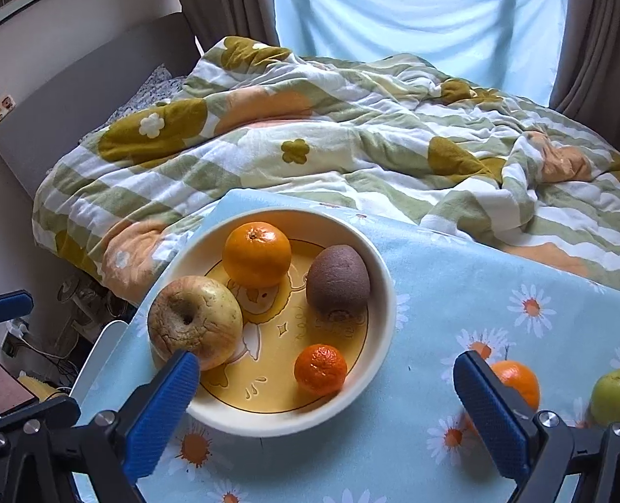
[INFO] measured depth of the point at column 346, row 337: 9 inches
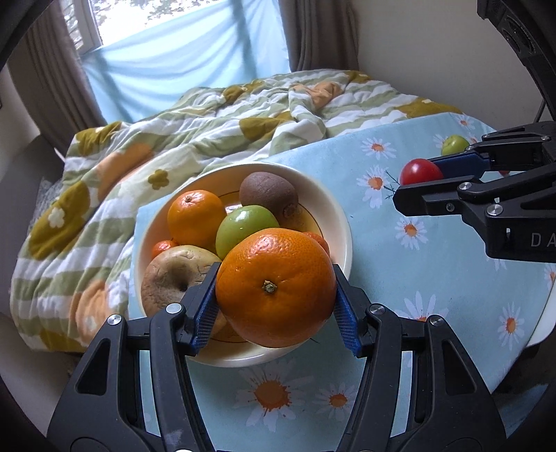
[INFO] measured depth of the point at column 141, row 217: 10 inches
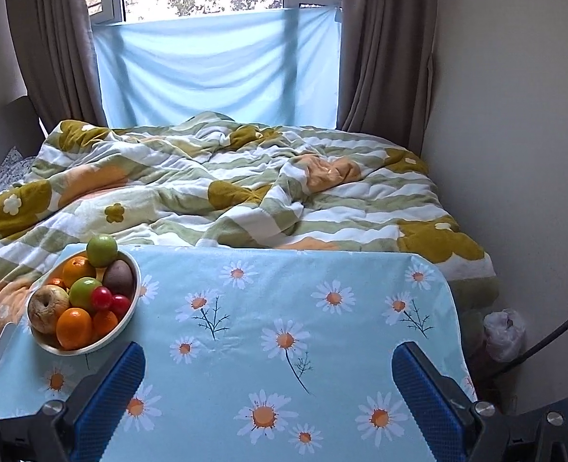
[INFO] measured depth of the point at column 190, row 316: 15 inches
